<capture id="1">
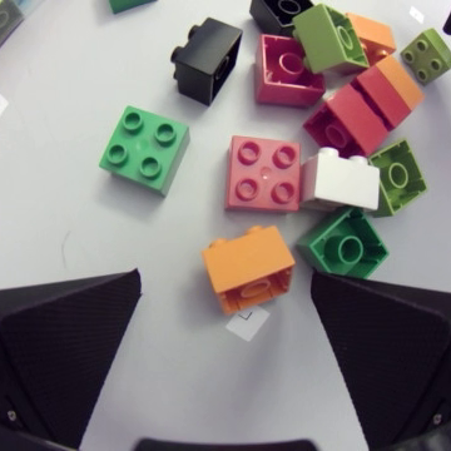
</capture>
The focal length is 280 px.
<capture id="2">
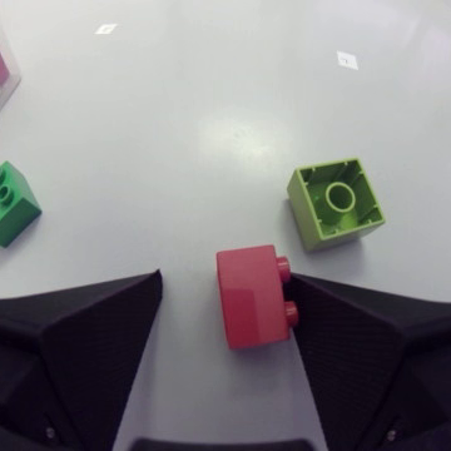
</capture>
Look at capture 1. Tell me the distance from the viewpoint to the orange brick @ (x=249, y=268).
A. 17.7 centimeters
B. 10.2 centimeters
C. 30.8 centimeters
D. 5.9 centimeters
B
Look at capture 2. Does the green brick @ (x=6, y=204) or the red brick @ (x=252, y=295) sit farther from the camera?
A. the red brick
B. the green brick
B
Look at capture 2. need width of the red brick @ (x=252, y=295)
1.9 centimeters
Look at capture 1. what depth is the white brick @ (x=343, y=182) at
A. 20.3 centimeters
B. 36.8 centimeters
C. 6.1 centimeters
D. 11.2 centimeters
D
